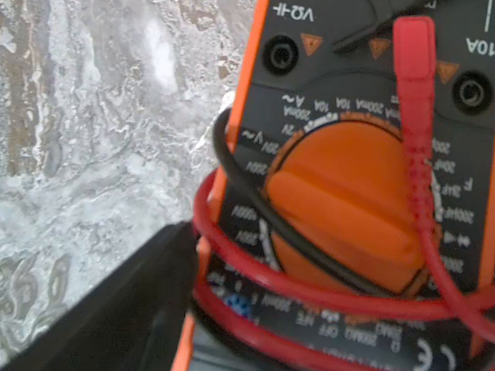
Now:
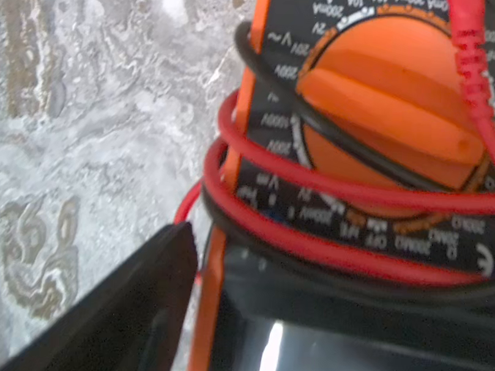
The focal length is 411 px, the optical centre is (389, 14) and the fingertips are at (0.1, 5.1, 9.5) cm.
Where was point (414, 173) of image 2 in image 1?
[363, 279]
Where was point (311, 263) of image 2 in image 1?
[269, 358]
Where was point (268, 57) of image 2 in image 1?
[240, 155]
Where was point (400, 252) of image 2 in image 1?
[349, 343]
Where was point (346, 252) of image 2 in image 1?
[300, 350]
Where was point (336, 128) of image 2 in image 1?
[297, 234]
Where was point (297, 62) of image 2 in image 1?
[267, 160]
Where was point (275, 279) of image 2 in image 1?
[237, 363]
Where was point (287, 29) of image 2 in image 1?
[259, 128]
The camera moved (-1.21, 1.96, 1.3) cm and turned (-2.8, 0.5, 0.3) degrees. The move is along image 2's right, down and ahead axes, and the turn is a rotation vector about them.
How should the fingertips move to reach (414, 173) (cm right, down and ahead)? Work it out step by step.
Same point in image 1: (363, 279)
Lens distortion: small, but non-square pixels can throw off triangulation
Depth by eye ≈ 8.6 cm
Right of the camera ≈ 0.5 cm
Down from the camera ≈ 3.1 cm
From the fingertips = (right, down, depth) − fingertips = (0.5, 3.1, 8.6) − (0.1, 5.1, 9.5) = (0.4, -2.0, -0.9) cm
If I closed now, would that point be between the fingertips? no
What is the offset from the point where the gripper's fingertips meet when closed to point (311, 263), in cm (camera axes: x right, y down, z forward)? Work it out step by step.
Same point in image 1: (269, 358)
Lens distortion: small, but non-square pixels can throw off triangulation
Depth by eye ≈ 8.3 cm
Right of the camera ≈ -1.6 cm
Down from the camera ≈ 4.7 cm
From the fingertips = (right, down, depth) − fingertips = (-1.6, 4.7, 8.3) − (0.1, 5.1, 9.5) = (-1.7, -0.4, -1.2) cm
If I closed now, would that point be between the fingertips? yes
